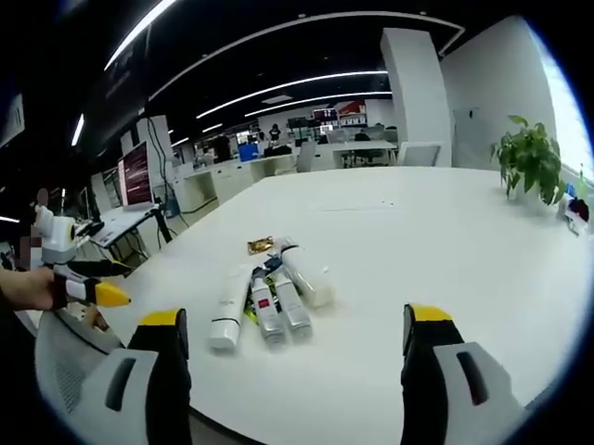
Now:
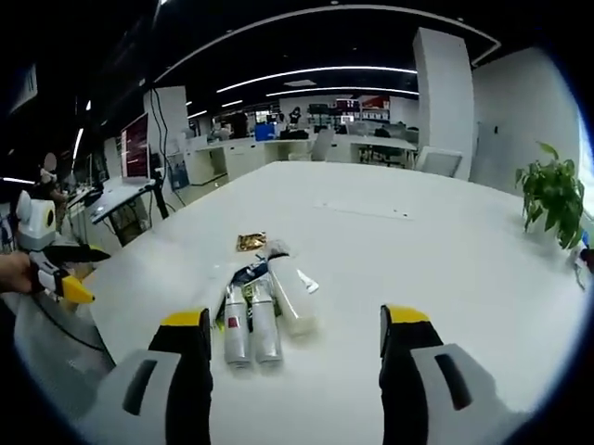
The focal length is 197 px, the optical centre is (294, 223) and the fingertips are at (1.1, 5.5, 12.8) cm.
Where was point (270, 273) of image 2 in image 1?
[285, 264]
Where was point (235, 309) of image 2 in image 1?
[261, 294]
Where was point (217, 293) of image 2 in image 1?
[242, 286]
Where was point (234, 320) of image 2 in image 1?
[265, 301]
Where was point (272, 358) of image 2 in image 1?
[302, 325]
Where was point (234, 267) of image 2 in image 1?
[250, 266]
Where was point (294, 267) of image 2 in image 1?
[305, 255]
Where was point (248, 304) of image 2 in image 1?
[271, 290]
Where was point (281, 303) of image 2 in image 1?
[299, 284]
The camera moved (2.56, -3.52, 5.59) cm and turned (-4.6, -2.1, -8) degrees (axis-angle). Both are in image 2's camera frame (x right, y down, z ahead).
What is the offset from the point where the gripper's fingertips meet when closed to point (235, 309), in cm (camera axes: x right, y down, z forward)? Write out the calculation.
In image 1: (261, 294)
Lens distortion: too large to triangulate
Depth by eye ≈ 22.7 cm
Right of the camera ≈ -7.6 cm
Down from the camera ≈ 11.0 cm
From the fingertips = (right, down, depth) − fingertips = (-7.6, 11.0, 22.7) − (1.1, 5.5, 12.8) = (-8.7, 5.5, 9.9) cm
Between the fingers? no
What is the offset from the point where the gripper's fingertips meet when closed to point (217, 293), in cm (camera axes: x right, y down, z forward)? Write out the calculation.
In image 1: (242, 286)
Lens distortion: too large to triangulate
Depth by eye ≈ 26.4 cm
Right of the camera ≈ -11.5 cm
Down from the camera ≈ 10.5 cm
From the fingertips = (right, down, depth) − fingertips = (-11.5, 10.5, 26.4) − (1.1, 5.5, 12.8) = (-12.6, 5.0, 13.6) cm
Between the fingers? no
